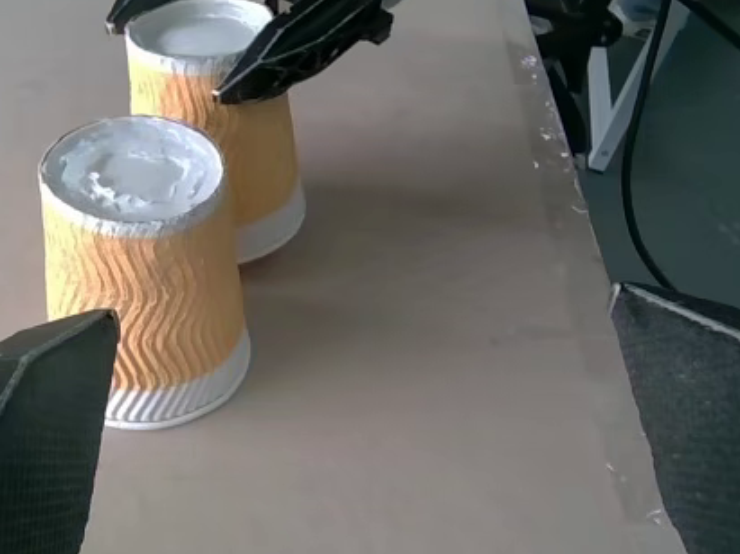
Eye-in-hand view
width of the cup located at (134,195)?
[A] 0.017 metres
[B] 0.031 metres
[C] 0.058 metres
[C]
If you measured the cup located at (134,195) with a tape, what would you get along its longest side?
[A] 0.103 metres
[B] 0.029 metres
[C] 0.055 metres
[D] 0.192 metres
[A]
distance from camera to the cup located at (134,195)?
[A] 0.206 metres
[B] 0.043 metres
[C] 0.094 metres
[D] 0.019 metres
[A]
